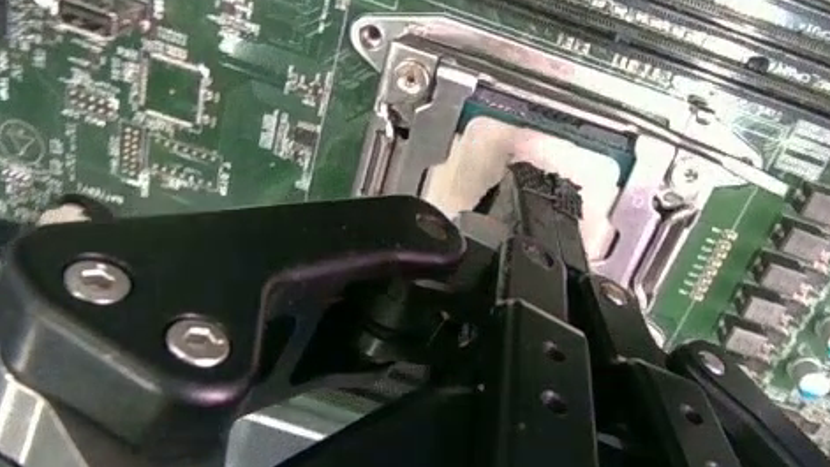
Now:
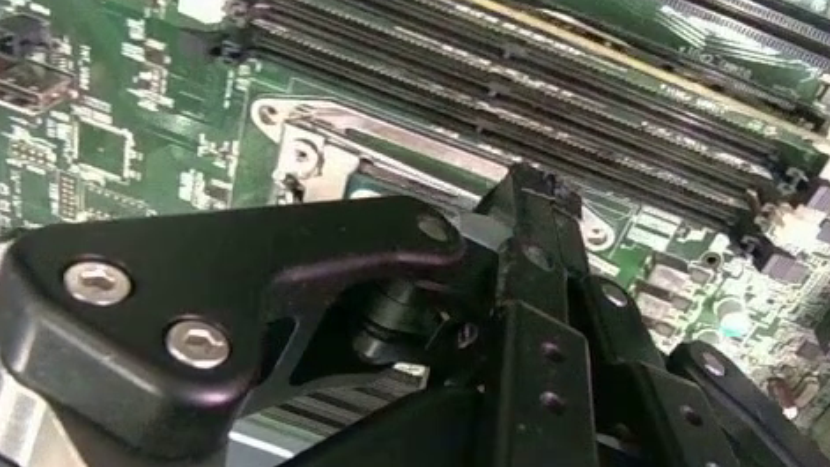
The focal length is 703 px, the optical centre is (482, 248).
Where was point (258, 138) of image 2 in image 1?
[356, 66]
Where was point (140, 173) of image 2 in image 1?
[215, 118]
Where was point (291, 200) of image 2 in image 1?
[392, 137]
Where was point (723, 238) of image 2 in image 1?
out of view
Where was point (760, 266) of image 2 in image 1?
out of view
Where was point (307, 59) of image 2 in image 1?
out of view
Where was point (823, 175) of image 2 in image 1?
out of view
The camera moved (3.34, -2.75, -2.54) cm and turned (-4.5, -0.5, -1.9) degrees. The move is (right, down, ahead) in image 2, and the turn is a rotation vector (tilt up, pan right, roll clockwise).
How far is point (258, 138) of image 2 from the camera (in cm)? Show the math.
Same point in image 1: (356, 66)
Lens distortion: small
Corrected for the turn = (356, 66) rotated by (4.5, 0.5, 1.9) degrees = (367, 2)
Shift in y = 2 - 138 = -136 px
Pixels from centre = 2 - 248 = -246 px
Depth = (focal length · move down - pixels from centre · move ahead) / shift = (703 · (-2.75) - (-246) · (-2.54)) / (-136) = (-1933.25 - 624.84) / (-136) = -2558.09 / (-136) = 18.8 cm
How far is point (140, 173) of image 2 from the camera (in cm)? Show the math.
Same point in image 1: (215, 118)
Lens distortion: small
Corrected for the turn = (215, 118) rotated by (4.5, 0.5, 1.9) degrees = (223, 52)
Shift in y = 52 - 173 = -121 px
Pixels from centre = 52 - 248 = -196 px
Depth = (focal length · move down - pixels from centre · move ahead) / shift = (703 · (-2.75) - (-196) · (-2.54)) / (-121) = (-1933.25 - 497.84) / (-121) = -2431.09 / (-121) = 20.1 cm
